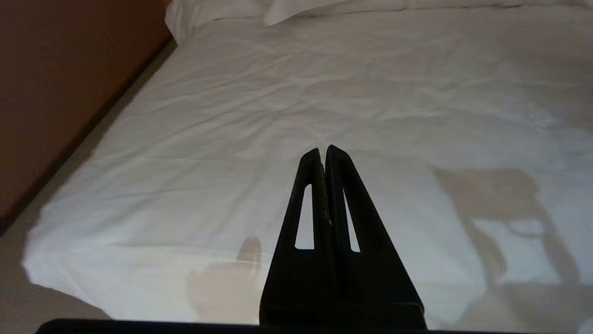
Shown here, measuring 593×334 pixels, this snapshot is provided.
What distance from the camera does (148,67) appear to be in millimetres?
1997

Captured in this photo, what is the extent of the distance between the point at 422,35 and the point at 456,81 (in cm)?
27.9

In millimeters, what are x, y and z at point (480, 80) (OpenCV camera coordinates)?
(408, -205, 676)

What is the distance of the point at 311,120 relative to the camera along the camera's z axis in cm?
56.8

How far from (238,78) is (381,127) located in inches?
13.74

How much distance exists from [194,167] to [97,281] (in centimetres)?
21.8

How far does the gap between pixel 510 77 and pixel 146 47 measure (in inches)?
80.63

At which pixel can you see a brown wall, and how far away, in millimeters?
[59, 83], 1335 millimeters

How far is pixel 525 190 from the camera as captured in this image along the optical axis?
1.423 feet

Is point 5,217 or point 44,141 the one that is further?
point 44,141

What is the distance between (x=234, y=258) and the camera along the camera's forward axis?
1.272ft

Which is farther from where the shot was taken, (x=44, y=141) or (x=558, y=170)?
(x=44, y=141)

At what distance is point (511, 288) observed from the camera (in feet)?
1.193

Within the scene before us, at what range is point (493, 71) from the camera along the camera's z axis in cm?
70.6

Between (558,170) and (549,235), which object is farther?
(558,170)

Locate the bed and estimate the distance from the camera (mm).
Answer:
(231,116), 582 mm

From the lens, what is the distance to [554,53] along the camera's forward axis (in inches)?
30.46

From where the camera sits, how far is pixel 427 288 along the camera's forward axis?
37.3 cm

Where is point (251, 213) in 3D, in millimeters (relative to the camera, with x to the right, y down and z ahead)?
(-65, 58, 419)
